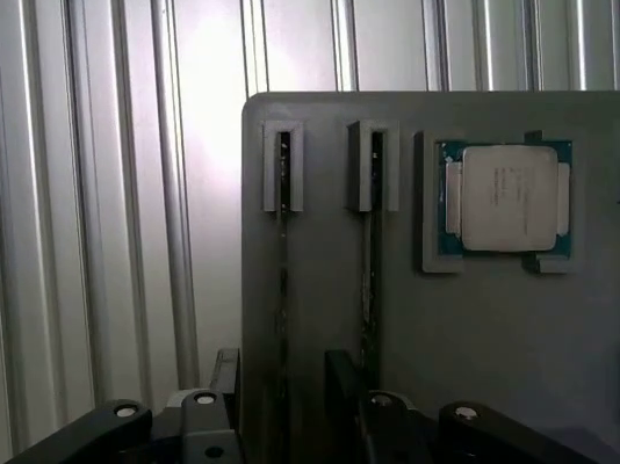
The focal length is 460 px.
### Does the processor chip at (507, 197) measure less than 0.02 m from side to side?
No.

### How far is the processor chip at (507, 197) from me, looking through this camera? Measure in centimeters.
~18 cm.

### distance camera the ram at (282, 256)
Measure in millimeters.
~190 mm.

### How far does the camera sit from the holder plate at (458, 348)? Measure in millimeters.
~195 mm.

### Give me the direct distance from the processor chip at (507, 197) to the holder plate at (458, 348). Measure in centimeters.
~7 cm.

